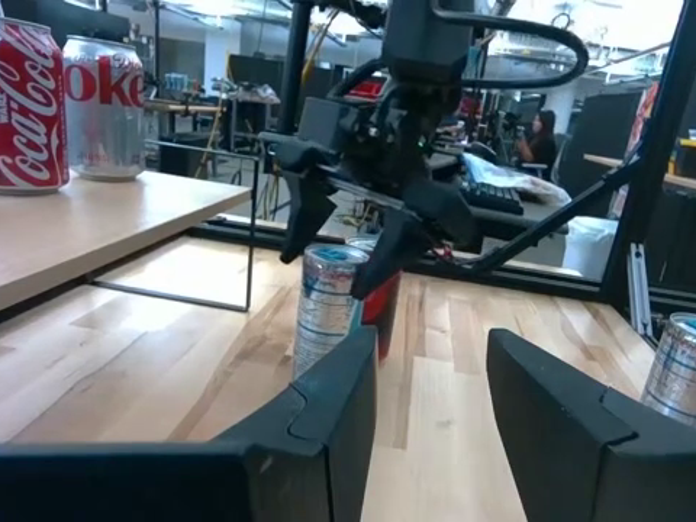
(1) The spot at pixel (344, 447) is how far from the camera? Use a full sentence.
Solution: The z-distance from the camera to the spot at pixel (344, 447) is 6.7 centimetres.
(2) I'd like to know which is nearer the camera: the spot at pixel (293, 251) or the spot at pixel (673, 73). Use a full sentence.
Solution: Of the spot at pixel (673, 73) and the spot at pixel (293, 251), the one nearer the lens is the spot at pixel (293, 251).
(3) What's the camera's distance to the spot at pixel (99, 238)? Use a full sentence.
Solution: The spot at pixel (99, 238) has a depth from the camera of 31.0 centimetres.
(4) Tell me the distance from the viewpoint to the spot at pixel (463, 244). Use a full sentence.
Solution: From where the picture was taken, the spot at pixel (463, 244) is about 35.4 centimetres away.
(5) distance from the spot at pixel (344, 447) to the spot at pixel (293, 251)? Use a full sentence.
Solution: As the crow flies, the spot at pixel (344, 447) to the spot at pixel (293, 251) is 36.3 centimetres.
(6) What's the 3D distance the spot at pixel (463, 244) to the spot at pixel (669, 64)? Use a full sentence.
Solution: A string stretched from the spot at pixel (463, 244) to the spot at pixel (669, 64) would measure 53.4 centimetres.
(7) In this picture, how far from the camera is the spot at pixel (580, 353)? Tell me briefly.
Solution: The spot at pixel (580, 353) sits 55.4 centimetres from the camera.
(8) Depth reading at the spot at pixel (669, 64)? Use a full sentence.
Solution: Looking through the camera, the spot at pixel (669, 64) is about 62.8 centimetres away.
